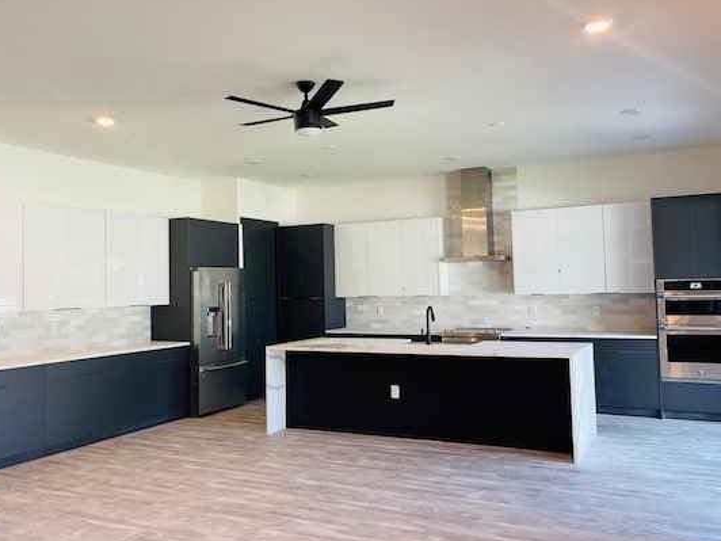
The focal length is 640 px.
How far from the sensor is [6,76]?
4020 millimetres

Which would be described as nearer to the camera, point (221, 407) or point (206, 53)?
point (206, 53)

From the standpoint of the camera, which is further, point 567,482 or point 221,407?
point 221,407

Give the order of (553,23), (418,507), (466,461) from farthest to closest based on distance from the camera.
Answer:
1. (466,461)
2. (418,507)
3. (553,23)

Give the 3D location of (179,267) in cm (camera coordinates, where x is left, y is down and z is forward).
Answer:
(202, -3, 718)

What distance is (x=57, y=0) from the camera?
3.00m

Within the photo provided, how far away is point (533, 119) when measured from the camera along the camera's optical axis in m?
5.46

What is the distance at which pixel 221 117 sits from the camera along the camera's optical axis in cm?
512

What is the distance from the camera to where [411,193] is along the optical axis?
8.37 metres

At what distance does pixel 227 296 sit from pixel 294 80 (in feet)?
12.2

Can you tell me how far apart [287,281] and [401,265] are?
1.58m

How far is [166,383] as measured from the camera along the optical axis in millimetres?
6867

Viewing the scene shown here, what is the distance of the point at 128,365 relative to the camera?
644 centimetres

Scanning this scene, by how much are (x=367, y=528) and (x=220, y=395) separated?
152 inches

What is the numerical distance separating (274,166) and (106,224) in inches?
74.8

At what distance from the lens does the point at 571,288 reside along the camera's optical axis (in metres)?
7.12

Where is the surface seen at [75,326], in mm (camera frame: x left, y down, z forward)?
(2910, 565, 6552)

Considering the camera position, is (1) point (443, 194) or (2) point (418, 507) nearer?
(2) point (418, 507)

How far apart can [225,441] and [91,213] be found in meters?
2.61

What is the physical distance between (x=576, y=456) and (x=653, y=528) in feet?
4.23

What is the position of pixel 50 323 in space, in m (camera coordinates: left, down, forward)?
(3.04, 0.52, 6.31)

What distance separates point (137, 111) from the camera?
194 inches

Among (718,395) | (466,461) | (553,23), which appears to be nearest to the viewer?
(553,23)
